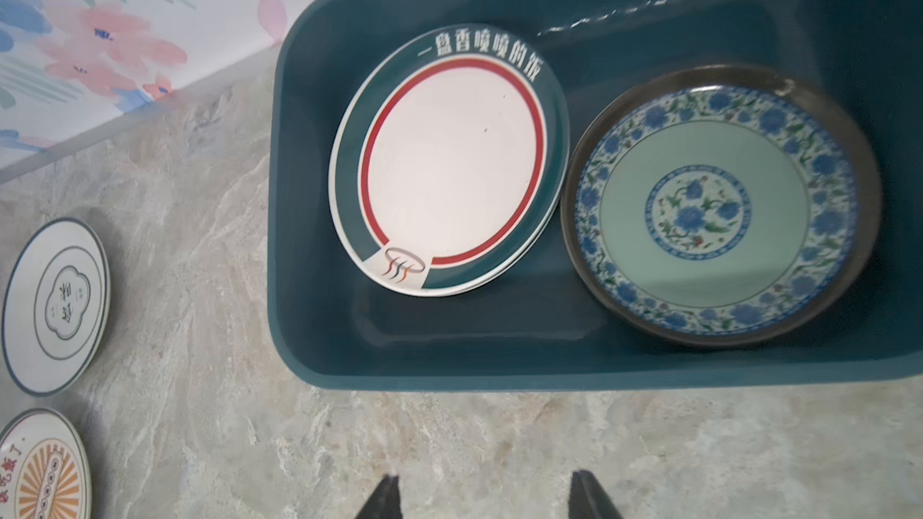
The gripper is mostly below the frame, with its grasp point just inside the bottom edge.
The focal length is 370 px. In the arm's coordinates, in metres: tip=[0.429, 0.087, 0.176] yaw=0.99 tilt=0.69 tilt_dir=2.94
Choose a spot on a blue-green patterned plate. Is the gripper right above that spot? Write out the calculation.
Blue-green patterned plate: at (714, 205)
Spot straight below the gripper: (551, 413)
Error right in the image ~ 0.100 m
Error up in the image ~ 0.117 m
Image right, in the arm's axes = (cos(yaw), sin(yaw)) = (cos(0.99), sin(0.99)) = (0.549, 0.836)
Image up, in the arm's axes = (-sin(yaw), cos(yaw)) = (-0.836, 0.549)
Move = error right * image right + error up * image up = 0.100 * (0.549, 0.836) + 0.117 * (-0.836, 0.549) = (-0.043, 0.148) m
New position = tip + move = (0.429, 0.087) + (-0.043, 0.148) = (0.386, 0.235) m
Distance to move = sqrt((-0.043)**2 + 0.148**2) = 0.154 m
Lined up (within 0.02 m)? 0.154 >= 0.02, so no
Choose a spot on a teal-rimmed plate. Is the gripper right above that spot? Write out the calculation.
Teal-rimmed plate: at (451, 161)
Spot straight below the gripper: (551, 413)
Error right in the image ~ -0.063 m
Error up in the image ~ 0.162 m
Image right, in the arm's axes = (cos(yaw), sin(yaw)) = (cos(0.99), sin(0.99)) = (0.549, 0.836)
Image up, in the arm's axes = (-sin(yaw), cos(yaw)) = (-0.836, 0.549)
Move = error right * image right + error up * image up = -0.063 * (0.549, 0.836) + 0.162 * (-0.836, 0.549) = (-0.170, 0.036) m
New position = tip + move = (0.429, 0.087) + (-0.170, 0.036) = (0.259, 0.123) m
Distance to move = sqrt((-0.170)**2 + 0.036**2) = 0.174 m
Lined up (within 0.02 m)? 0.174 >= 0.02, so no
